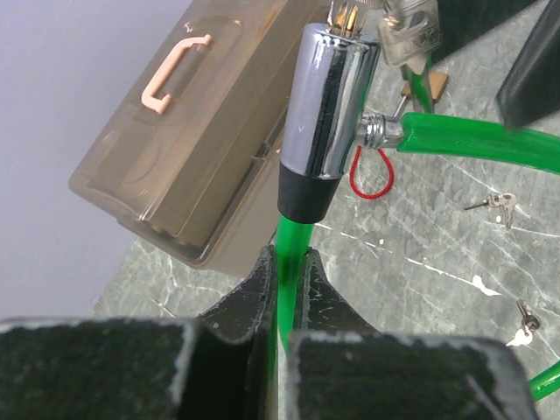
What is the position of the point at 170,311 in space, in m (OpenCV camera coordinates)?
(-0.174, 0.162, 0.620)

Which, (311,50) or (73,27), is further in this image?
(73,27)

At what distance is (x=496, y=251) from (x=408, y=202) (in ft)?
0.410

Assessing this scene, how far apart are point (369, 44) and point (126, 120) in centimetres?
47.9

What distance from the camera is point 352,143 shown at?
0.107 meters

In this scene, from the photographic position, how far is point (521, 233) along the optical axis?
405 mm

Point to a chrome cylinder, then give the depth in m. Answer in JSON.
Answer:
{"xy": [328, 83], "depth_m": 0.094}

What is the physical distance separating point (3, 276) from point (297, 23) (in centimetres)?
57.3

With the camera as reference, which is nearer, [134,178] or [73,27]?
[134,178]

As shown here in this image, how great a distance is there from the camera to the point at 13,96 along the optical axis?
549 mm

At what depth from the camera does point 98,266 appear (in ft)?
2.323

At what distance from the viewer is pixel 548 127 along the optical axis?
1.440 feet

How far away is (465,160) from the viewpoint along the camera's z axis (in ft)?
1.559

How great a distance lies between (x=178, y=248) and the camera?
0.465 meters

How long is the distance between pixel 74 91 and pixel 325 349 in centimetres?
67.5

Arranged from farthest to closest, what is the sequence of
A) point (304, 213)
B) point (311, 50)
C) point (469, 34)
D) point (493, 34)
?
point (493, 34) > point (469, 34) > point (304, 213) > point (311, 50)

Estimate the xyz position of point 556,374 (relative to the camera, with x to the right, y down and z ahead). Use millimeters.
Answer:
(169, 100, 214)

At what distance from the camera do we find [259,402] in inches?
2.44
